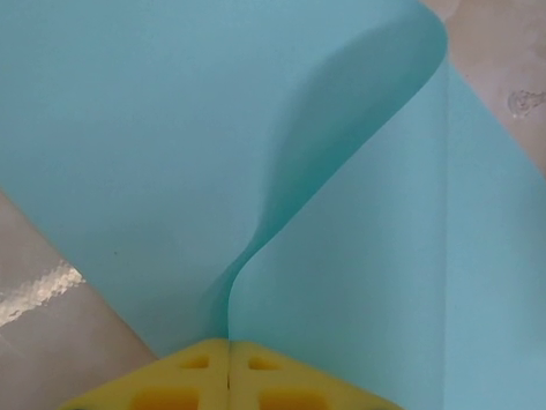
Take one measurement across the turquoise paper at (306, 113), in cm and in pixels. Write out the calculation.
Actual size ≈ 9.9 cm
Edges: (110, 301), (421, 5)
Apparent size = sqrt((421 - 110)^2 + (301 - 5)^2) = 429 px
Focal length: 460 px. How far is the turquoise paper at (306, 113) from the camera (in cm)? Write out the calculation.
Depth = focal length * actual size / apparent size = 460 * 9.9 / 429 = 10.6 cm
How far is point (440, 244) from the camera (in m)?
0.10
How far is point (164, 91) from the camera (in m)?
0.10
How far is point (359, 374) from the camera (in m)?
0.10
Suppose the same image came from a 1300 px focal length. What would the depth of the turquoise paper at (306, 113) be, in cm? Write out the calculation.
Depth = focal length * actual size / apparent size = 1300 * 9.9 / 429 = 30.0 cm
